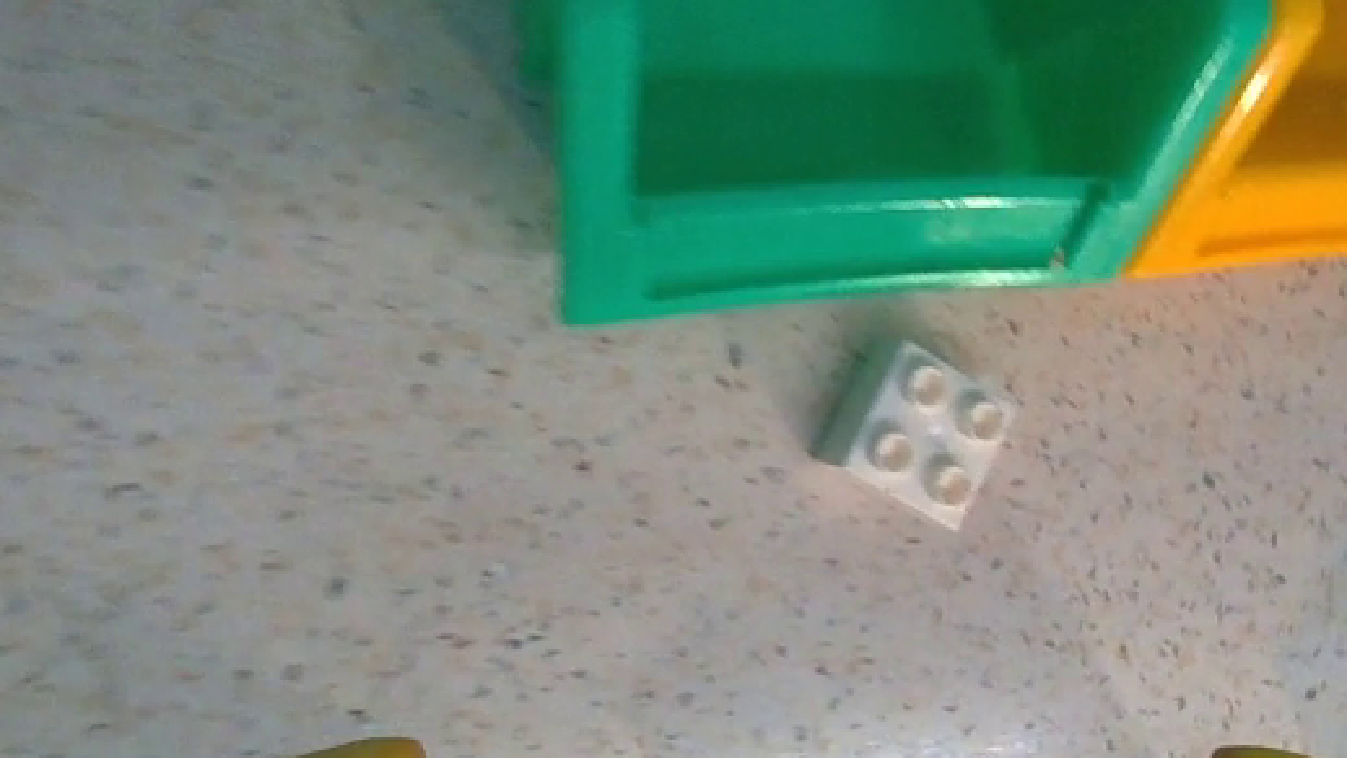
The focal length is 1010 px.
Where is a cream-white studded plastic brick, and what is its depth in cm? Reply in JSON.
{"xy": [914, 429], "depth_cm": 22.1}
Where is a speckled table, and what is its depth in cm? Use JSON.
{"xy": [281, 455], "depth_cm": 19.7}
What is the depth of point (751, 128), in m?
0.22
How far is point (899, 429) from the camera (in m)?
0.22
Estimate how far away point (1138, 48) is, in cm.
18.8
